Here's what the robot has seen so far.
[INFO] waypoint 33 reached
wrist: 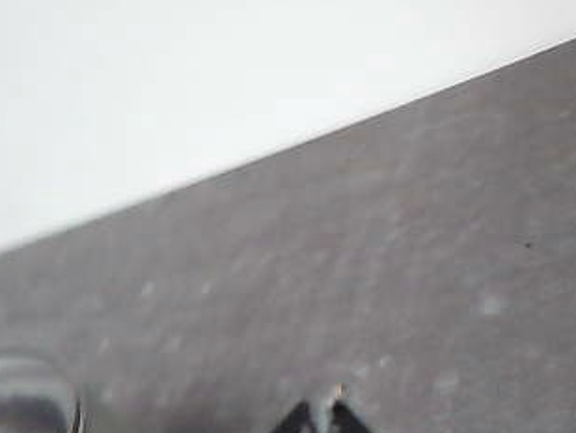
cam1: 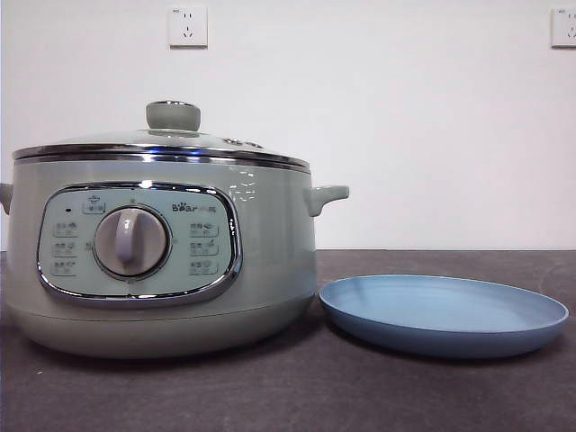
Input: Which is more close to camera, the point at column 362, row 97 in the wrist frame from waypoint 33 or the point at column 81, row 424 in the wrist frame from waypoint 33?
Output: the point at column 81, row 424 in the wrist frame from waypoint 33
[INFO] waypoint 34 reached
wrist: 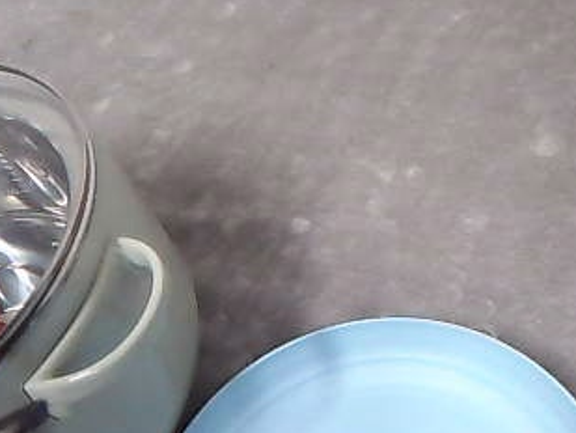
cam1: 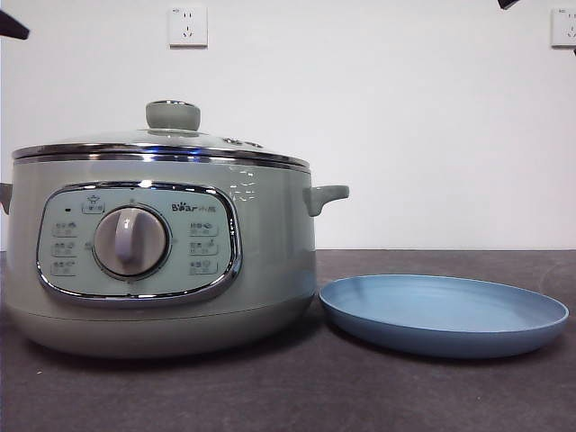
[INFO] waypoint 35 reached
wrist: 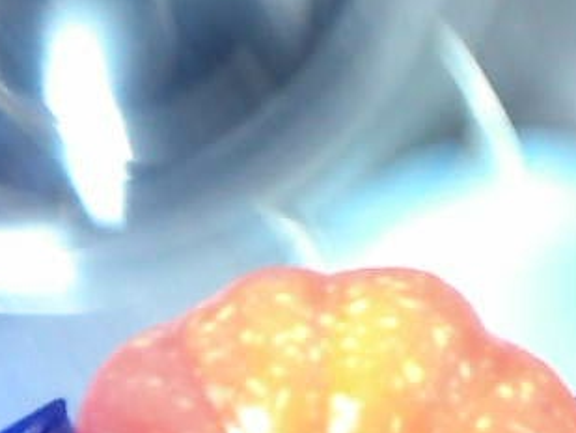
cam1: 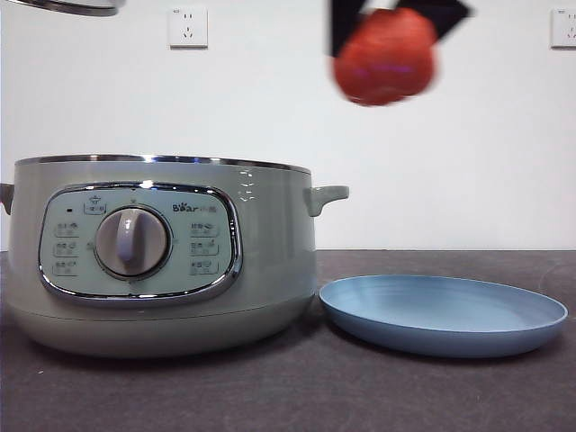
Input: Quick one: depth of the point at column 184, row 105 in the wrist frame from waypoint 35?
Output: 0.329 m
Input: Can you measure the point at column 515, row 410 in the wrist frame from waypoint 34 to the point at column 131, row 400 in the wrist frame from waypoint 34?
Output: 0.164 m
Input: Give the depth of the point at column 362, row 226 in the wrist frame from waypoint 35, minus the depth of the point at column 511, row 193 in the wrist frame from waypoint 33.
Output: -0.279 m
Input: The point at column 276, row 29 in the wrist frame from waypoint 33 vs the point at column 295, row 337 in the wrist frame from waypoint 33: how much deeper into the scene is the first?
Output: 0.217 m
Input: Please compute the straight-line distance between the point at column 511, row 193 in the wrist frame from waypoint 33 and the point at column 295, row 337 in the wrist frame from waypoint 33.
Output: 0.187 m
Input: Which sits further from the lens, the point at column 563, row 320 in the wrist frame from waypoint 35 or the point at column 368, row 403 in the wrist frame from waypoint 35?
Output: the point at column 563, row 320 in the wrist frame from waypoint 35
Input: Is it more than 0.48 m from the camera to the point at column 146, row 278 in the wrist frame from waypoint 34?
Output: no
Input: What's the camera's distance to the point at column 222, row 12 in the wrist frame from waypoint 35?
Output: 0.331 m
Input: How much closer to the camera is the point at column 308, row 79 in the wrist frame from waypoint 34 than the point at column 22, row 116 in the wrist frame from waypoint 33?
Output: 0.373 m
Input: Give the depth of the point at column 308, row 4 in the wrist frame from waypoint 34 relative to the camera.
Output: 0.620 m
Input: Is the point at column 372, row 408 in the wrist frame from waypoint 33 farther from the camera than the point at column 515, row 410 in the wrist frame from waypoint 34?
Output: yes
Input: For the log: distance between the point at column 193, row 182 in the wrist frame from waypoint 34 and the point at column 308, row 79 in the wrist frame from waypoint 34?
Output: 0.107 m
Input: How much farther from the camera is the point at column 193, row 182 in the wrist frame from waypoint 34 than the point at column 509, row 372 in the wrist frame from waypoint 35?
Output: 0.421 m
